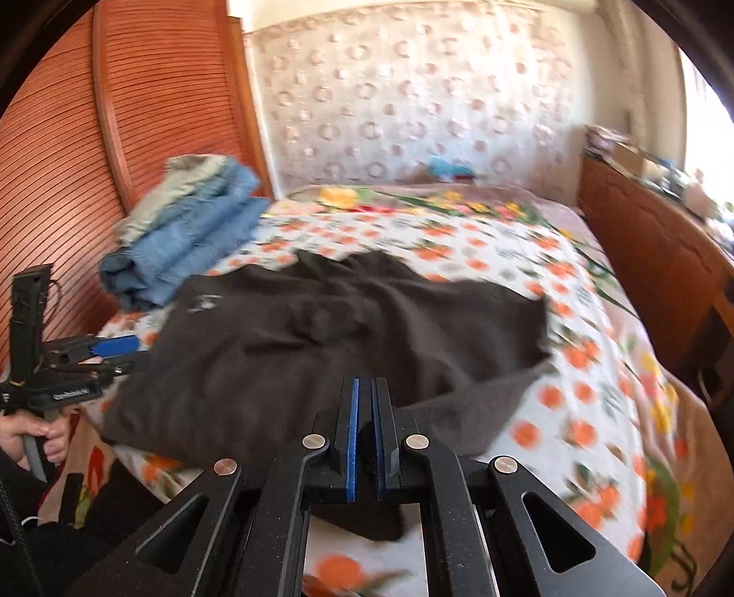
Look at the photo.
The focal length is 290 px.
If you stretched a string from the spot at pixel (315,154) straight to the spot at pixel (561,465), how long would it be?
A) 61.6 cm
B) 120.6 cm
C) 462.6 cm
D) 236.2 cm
D
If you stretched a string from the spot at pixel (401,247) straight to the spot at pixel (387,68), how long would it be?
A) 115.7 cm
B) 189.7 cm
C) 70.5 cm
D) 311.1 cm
B
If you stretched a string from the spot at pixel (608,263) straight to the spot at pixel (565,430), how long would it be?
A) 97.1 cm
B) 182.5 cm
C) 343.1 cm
A
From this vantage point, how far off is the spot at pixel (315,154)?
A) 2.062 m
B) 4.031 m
A
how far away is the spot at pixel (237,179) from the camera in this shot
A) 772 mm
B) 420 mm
B
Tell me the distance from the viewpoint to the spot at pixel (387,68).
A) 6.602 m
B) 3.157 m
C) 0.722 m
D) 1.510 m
D
